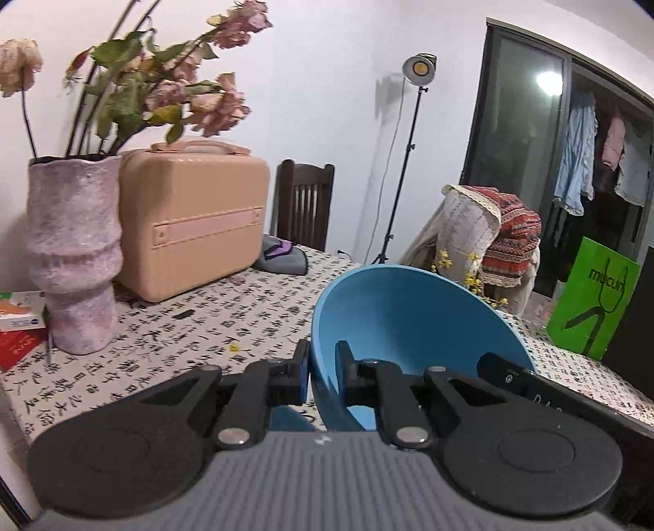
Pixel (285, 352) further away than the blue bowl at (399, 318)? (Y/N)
Y

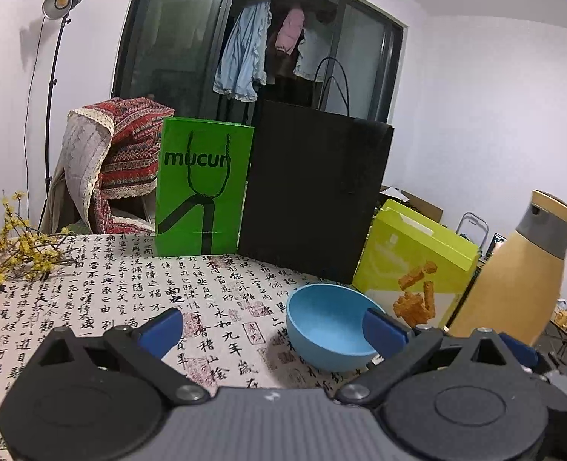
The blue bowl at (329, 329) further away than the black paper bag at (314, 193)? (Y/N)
N

